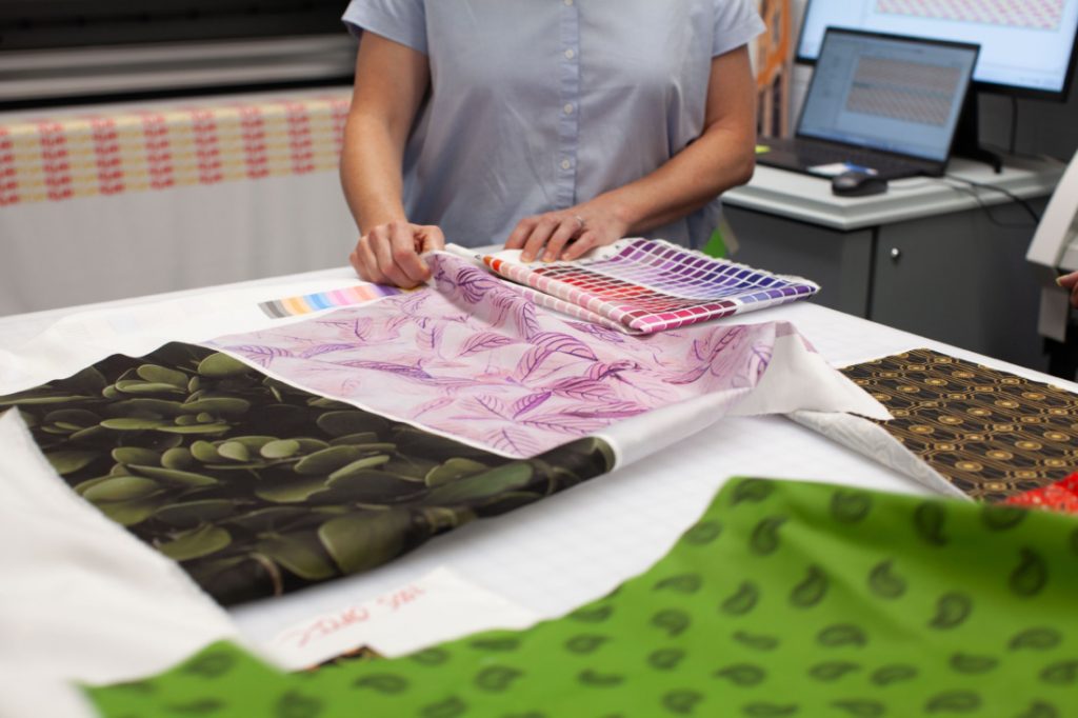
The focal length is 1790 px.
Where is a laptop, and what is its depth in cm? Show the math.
Position in the image: (878, 105)
Edge pixels: (757, 160), (975, 62)
Span in the image = sqrt((975 - 757)**2 + (160 - 62)**2) = 239 px
Real span ~ 42.1 cm
Distance = focal length * real span / span in the image = 1790 * 42.1 / 239 = 315.3 cm
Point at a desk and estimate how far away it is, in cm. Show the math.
Position in the image: (907, 252)
Edge pixels: (726, 216), (1031, 274)
Span in the image = sqrt((1031 - 726)**2 + (274 - 216)**2) = 310 px
Real span ~ 51.6 cm
Distance = focal length * real span / span in the image = 1790 * 51.6 / 310 = 297.9 cm
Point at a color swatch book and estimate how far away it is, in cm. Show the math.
Position in the image: (650, 286)
Edge pixels: (479, 258), (818, 290)
Span in the image = sqrt((818 - 479)**2 + (290 - 258)**2) = 341 px
Real span ~ 39.3 cm
Distance = focal length * real span / span in the image = 1790 * 39.3 / 341 = 206.3 cm
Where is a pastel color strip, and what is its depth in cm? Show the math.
Position in the image: (325, 300)
Edge pixels: (262, 311), (410, 290)
Span in the image = sqrt((410 - 262)**2 + (311 - 290)**2) = 149 px
Real span ~ 16.9 cm
Distance = focal length * real span / span in the image = 1790 * 16.9 / 149 = 203.0 cm
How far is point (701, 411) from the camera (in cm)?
168.0
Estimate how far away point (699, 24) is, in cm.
234.0
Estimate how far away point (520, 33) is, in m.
2.297
